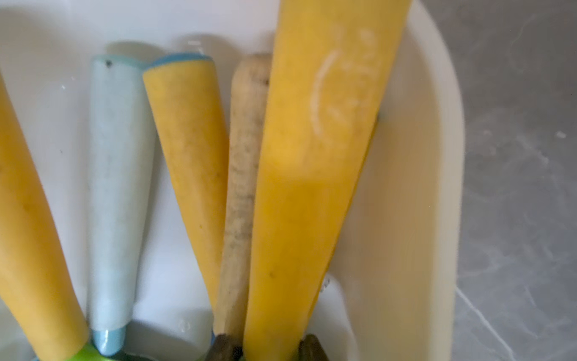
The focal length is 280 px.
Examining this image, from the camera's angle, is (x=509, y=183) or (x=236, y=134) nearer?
(x=236, y=134)

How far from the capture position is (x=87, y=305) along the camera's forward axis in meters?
0.11

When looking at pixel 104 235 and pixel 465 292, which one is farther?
pixel 465 292

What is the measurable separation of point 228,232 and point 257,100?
0.138 feet

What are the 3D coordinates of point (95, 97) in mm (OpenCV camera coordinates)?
(-71, -28, 98)

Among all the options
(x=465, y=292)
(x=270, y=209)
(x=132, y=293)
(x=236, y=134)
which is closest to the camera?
(x=270, y=209)

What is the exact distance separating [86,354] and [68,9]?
0.12m

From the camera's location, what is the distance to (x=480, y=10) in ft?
0.47

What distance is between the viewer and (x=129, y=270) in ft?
0.37

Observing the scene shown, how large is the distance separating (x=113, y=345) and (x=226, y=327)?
62 mm

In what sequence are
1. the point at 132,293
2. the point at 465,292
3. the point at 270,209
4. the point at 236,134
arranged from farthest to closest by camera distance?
the point at 465,292
the point at 132,293
the point at 236,134
the point at 270,209

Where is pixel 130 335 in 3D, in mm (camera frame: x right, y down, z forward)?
(-76, 69, 127)

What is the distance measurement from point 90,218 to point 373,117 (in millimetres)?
110

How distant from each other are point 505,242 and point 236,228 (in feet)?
0.43

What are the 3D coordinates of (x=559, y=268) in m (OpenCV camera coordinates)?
(0.127, 0.039, 0.149)

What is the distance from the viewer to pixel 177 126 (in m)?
0.09

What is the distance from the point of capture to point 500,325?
146mm

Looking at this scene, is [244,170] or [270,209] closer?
[270,209]

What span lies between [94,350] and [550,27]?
24.6cm

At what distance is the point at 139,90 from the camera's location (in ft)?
0.33

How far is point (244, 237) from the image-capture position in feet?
0.31

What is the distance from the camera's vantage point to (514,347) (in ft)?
0.48

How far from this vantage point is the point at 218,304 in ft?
0.32
